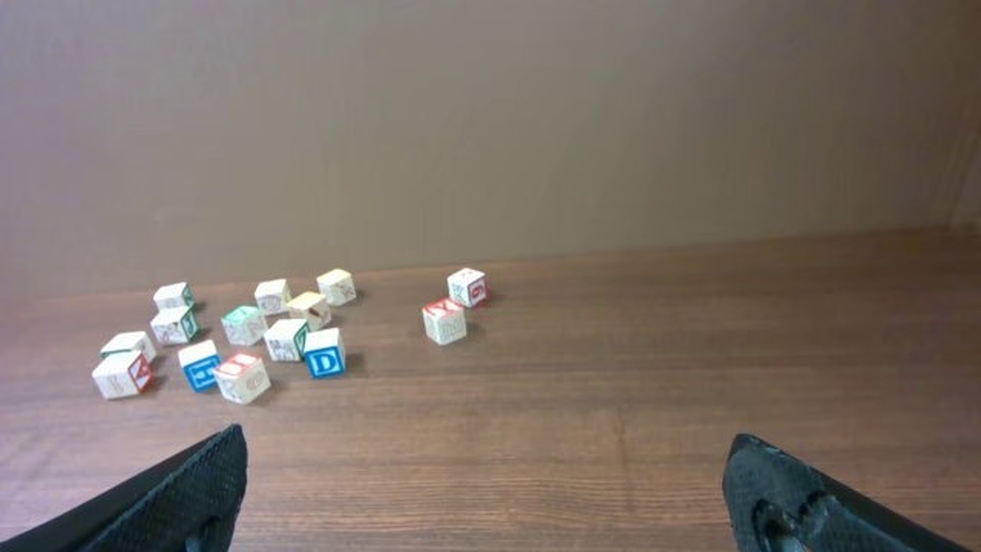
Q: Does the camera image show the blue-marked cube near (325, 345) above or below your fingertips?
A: above
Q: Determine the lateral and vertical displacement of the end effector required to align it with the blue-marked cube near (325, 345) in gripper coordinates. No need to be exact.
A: 143 mm left, 167 mm down
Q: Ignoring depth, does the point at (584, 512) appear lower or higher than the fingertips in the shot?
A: lower
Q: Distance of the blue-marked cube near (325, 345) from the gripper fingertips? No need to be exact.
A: 371 mm
